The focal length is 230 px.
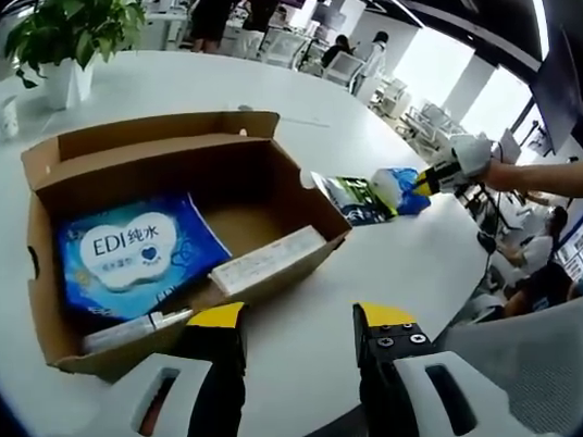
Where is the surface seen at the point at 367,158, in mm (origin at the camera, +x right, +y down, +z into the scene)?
(199, -158, 567)

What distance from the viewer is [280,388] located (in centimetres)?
17.9

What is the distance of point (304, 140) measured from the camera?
0.499 m

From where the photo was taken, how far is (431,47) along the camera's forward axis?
341.0 centimetres

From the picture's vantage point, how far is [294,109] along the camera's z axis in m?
0.613

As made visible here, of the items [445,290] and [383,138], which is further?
[383,138]

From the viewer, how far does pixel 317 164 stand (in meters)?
0.451

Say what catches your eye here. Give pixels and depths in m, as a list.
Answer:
- tissue pack (132,256): 0.181 m
- box (153,158): 0.196 m

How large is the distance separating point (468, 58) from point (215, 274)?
5736 mm

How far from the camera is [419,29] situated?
11.261ft

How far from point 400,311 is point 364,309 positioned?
18 mm

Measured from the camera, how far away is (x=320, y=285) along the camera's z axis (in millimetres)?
276

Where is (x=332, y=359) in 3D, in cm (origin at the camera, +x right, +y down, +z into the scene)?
(4.2, 15.6, 21.6)

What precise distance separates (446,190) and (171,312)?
0.477m

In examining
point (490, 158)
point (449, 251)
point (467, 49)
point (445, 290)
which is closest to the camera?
point (490, 158)

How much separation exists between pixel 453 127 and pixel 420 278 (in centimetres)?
444.2

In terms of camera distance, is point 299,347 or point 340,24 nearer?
point 299,347

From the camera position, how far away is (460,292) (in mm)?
357
